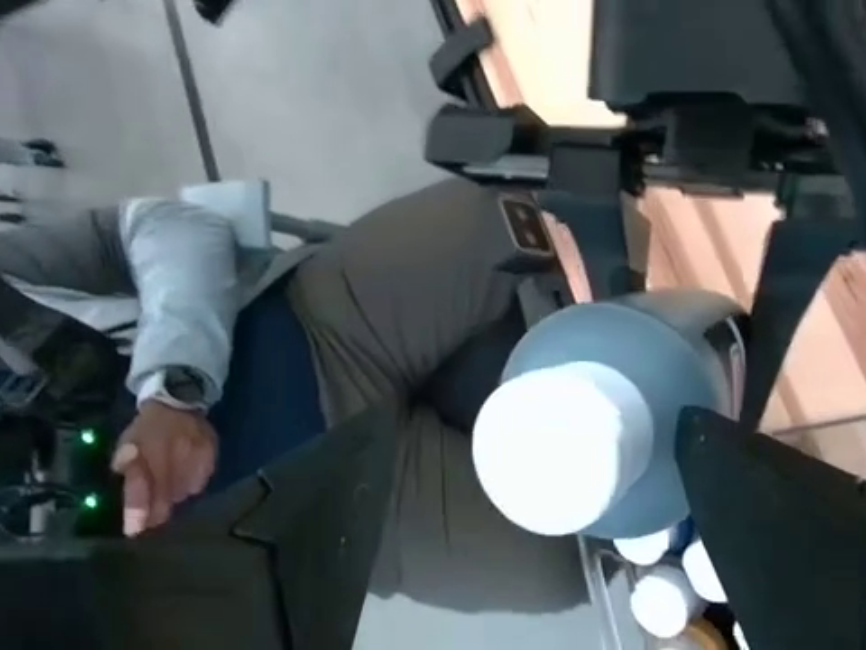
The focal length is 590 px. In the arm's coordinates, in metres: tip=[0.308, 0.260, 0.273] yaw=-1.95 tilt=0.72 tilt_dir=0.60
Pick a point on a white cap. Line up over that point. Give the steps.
White cap: at (666, 603)
Spot straight below the gripper: (792, 367)
Gap right in the image ≈ -0.038 m
Gap up in the image ≈ -0.108 m
Image right, in the arm's axes = (cos(yaw), sin(yaw)) = (cos(-1.95), sin(-1.95)) = (-0.370, -0.929)
Image up, in the arm's axes = (-sin(yaw), cos(yaw)) = (0.929, -0.370)
Move = gap right · image right + gap up · image up = -0.038 · (-0.370, -0.929) + (-0.108) · (0.929, -0.370) = (-0.086, 0.075) m
New position = tip + move = (0.308, 0.260) + (-0.086, 0.075) = (0.222, 0.335) m
Length of the move = √((-0.086)² + 0.075²) = 0.114 m
Already lined up (within 0.02 m)? 0.114 ≥ 0.02, so no
